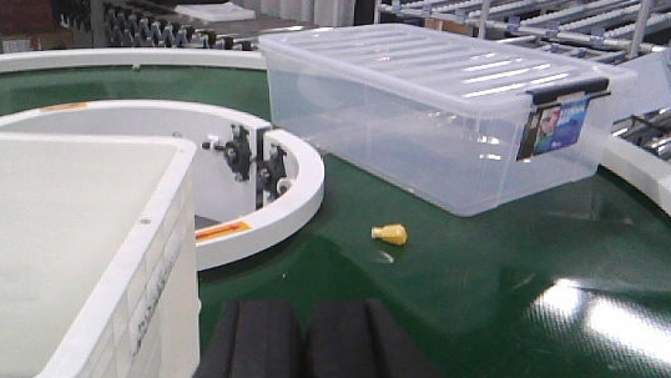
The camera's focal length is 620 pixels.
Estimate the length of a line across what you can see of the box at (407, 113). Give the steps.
Real size ≈ 59.6 cm
Edges: (270, 85), (600, 154)
Apparent size = √((600 − 270)² + (154 − 85)²) = 337 px
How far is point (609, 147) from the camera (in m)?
1.021
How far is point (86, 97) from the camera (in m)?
1.469
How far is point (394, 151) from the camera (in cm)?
95.4
